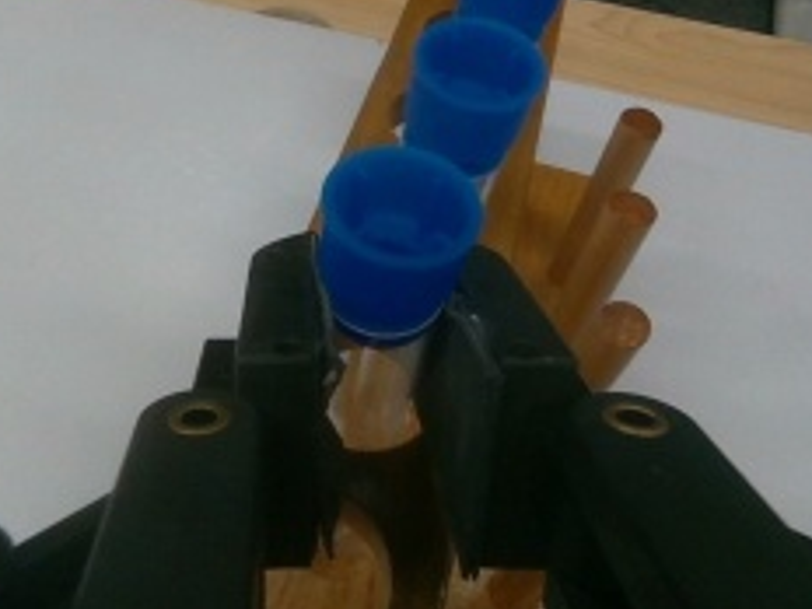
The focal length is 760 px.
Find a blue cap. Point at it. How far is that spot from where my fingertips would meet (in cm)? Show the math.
Where the fingertips would meet: at (356, 305), depth ≈ 11.2 cm
Blue cap: at (404, 211), depth ≈ 6.9 cm
Ahead = object depth - fingertip depth = 6.9 - 11.2 = -4.3 cm
Right of the fingertips ≈ 0.1 cm
Down from the fingertips ≈ -1.1 cm
Straight-line distance = √(ahead² + right² + down²) = √((-4.3)² + 0.1² + (-1.1)²) = 4.4 cm
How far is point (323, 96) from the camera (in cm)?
28.6
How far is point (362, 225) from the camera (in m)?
0.070
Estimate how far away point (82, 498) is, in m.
0.187
